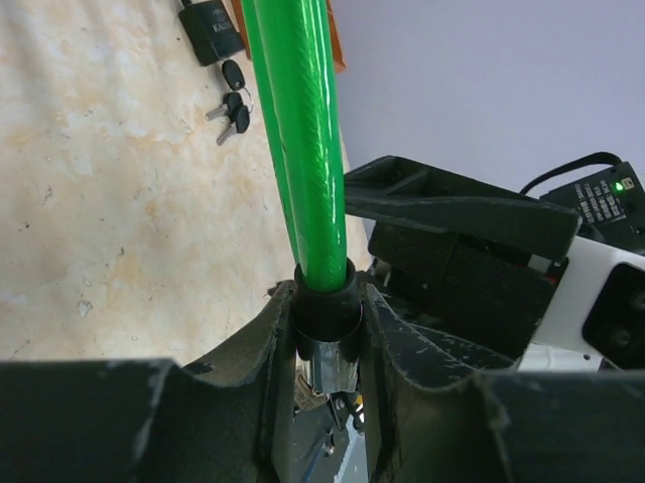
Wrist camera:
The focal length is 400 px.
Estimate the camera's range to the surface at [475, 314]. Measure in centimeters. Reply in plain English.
From the lens, the surface at [475, 314] is about 20.1 cm away.
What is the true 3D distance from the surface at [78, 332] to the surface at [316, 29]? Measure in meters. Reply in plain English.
The distance from the surface at [78, 332] to the surface at [316, 29] is 0.219 m.
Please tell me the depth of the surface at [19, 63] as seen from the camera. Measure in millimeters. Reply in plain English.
The surface at [19, 63] sits 209 mm from the camera.
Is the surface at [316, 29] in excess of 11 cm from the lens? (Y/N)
N
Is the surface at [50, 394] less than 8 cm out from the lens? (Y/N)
Y
